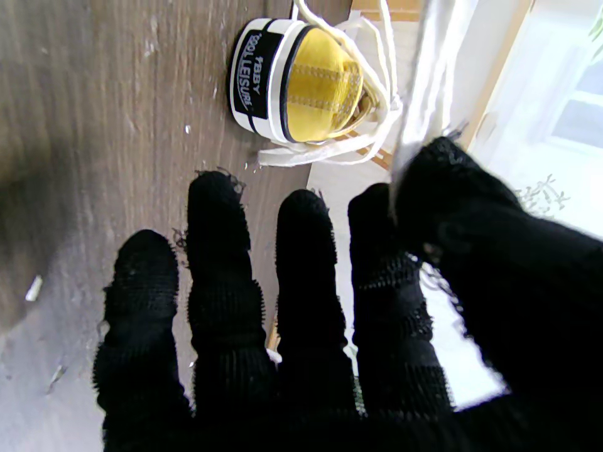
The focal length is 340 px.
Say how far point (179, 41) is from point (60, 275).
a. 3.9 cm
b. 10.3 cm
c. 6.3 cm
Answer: b. 10.3 cm
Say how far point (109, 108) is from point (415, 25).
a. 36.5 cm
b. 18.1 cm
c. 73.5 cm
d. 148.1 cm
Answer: a. 36.5 cm
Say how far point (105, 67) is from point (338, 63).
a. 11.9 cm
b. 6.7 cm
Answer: a. 11.9 cm
